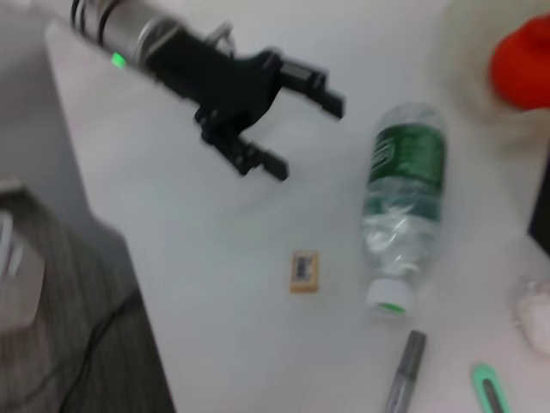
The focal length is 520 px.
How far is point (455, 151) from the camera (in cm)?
46.5
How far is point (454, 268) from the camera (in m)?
0.402
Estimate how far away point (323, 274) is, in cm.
42.4
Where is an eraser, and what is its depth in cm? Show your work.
Position in the image: (304, 277)
Endpoints: (304, 251), (304, 292)
Size in the image = 292 - 251 = 41 px
Actual size ≈ 3.4 cm
Depth = focal length * actual size / size in the image = 520 * 3.4 / 41 = 43.1 cm
